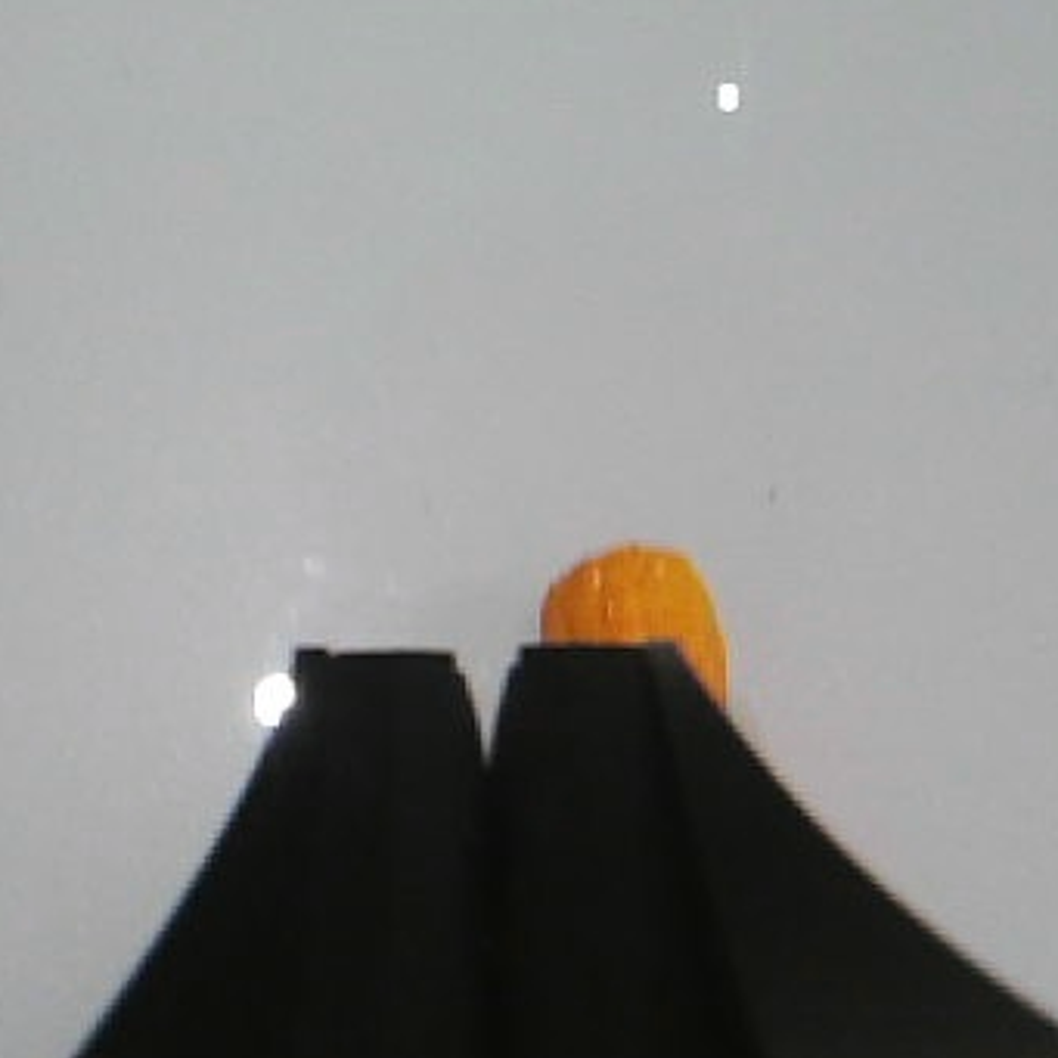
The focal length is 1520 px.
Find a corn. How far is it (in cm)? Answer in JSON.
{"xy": [631, 606], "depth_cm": 35.9}
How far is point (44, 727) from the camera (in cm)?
40.6
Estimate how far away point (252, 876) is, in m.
0.09
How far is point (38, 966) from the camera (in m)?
0.36
